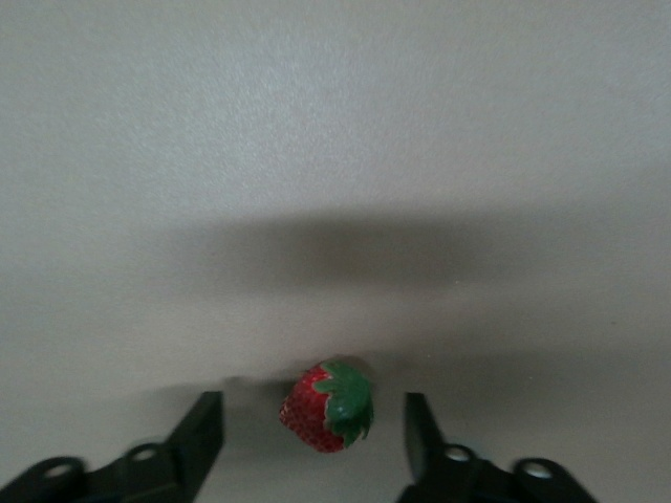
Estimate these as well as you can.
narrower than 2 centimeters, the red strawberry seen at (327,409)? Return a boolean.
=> False
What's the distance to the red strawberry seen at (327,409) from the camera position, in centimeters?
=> 14.8
